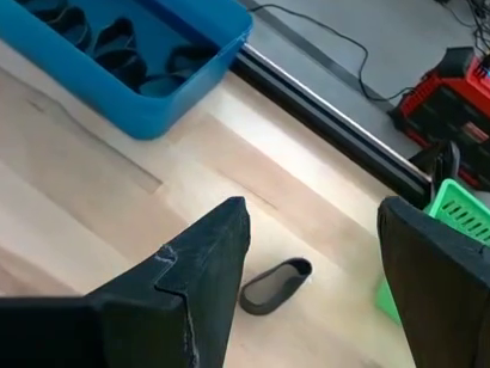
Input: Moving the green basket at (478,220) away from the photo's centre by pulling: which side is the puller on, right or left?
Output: Right
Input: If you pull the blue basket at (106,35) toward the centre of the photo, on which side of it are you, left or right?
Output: Right
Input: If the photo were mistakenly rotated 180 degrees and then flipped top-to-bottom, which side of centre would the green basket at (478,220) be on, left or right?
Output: Left
